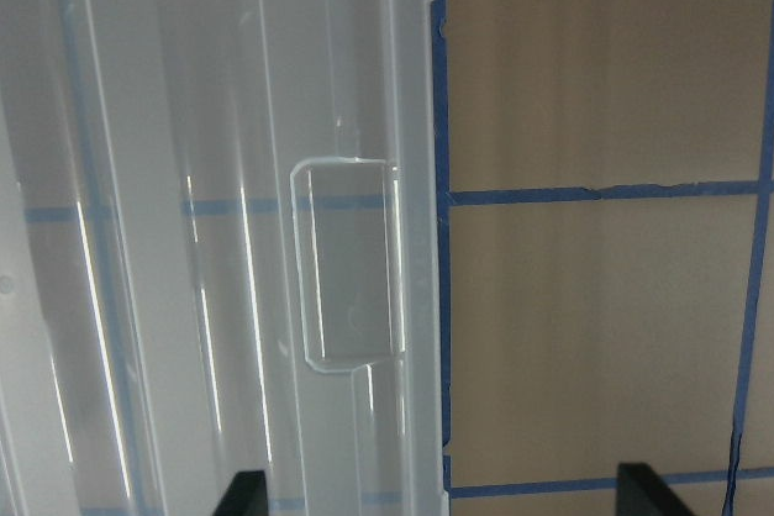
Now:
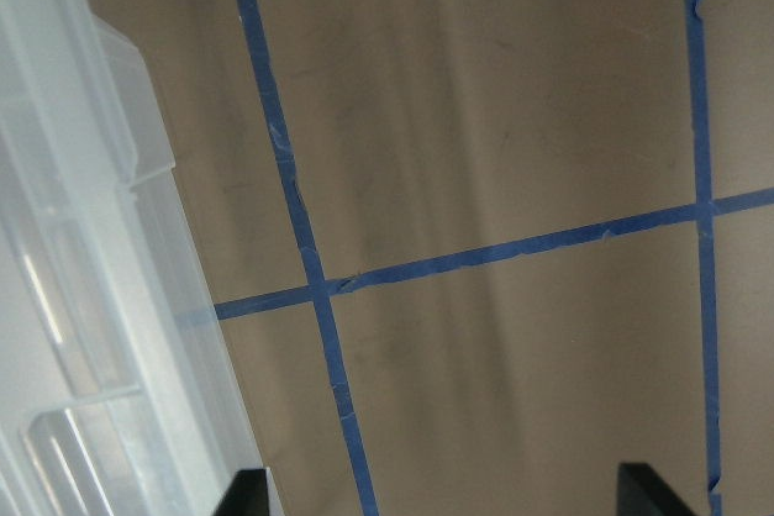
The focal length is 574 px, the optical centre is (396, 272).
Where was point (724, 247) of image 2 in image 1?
[458, 234]
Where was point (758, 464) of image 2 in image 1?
[485, 435]
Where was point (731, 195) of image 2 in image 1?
[466, 190]
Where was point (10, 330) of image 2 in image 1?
out of view
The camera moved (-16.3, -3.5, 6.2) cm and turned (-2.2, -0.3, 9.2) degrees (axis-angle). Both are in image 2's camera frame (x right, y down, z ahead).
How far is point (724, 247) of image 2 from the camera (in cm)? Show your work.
Match in image 1: (458, 234)
Lens distortion: small
Without the rotation = (458, 234) rotated by (2.2, 0.3, -9.2) degrees = (453, 202)
Shift in x = 453 - 724 = -271 px
Pixels from centre = 453 - 396 = 57 px
Depth = (focal length * move right - pixels from centre * move ahead) / shift = (574 * (-16.3) - 57 * 6.2) / (-271) = (-9356.2 - 353.4) / (-271) = -9709.6 / (-271) = 35.8 cm
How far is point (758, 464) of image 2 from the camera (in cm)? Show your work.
Match in image 1: (485, 435)
Lens distortion: small
Without the rotation = (485, 435) rotated by (2.2, 0.3, -9.2) degrees = (510, 395)
Shift in x = 510 - 758 = -248 px
Pixels from centre = 510 - 396 = 114 px
Depth = (focal length * move right - pixels from centre * move ahead) / shift = (574 * (-16.3) - 114 * 6.2) / (-248) = (-9356.2 - 706.8) / (-248) = -10063 / (-248) = 40.6 cm
